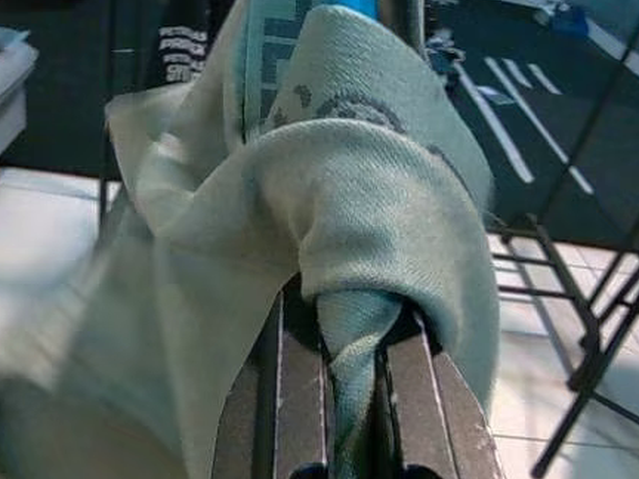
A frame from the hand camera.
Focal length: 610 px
### closer to camera: the spot at pixel <306, 417> or the spot at pixel <411, 12>?
The spot at pixel <306, 417>, it seems.

### How far away does the spot at pixel <490, 454> sit from the point where this was shot?
Approximately 69 millimetres.

### Give me the depth of the spot at pixel <346, 357>.
I'd estimate 77 millimetres.

### Please report the distance between the lens and the spot at pixel <240, 396>.
That's 74 millimetres.

### closer to camera: the spot at pixel <172, 289> or the spot at pixel <363, 361>?
It's the spot at pixel <363, 361>.

### The spot at pixel <306, 417> is how far from the spot at pixel <172, 289>?
Somewhere around 66 millimetres.

### Could you work out the distance between the spot at pixel <363, 361> and the spot at pixel <346, 357>?
About 2 millimetres, straight-line.

